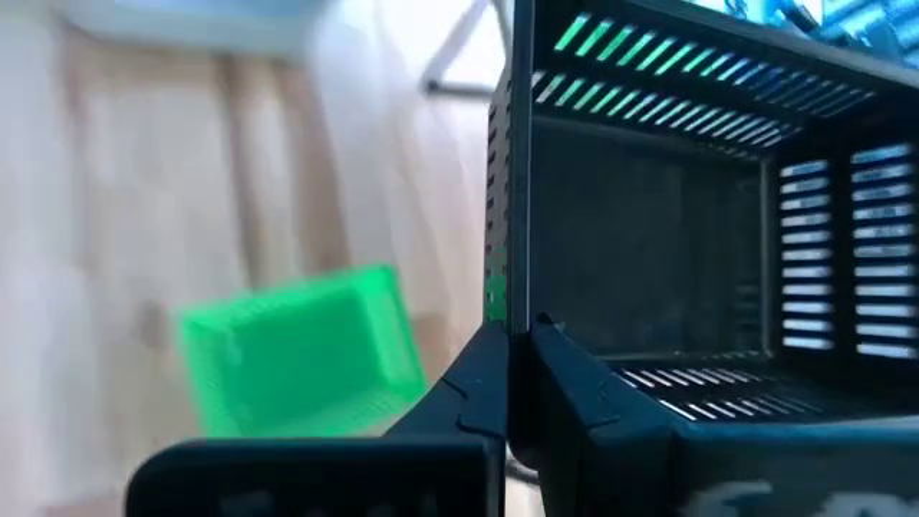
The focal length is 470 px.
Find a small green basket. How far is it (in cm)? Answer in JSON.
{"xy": [305, 364], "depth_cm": 38.0}
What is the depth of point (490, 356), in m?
0.084
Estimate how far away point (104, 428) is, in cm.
30.9
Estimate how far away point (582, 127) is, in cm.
18.5
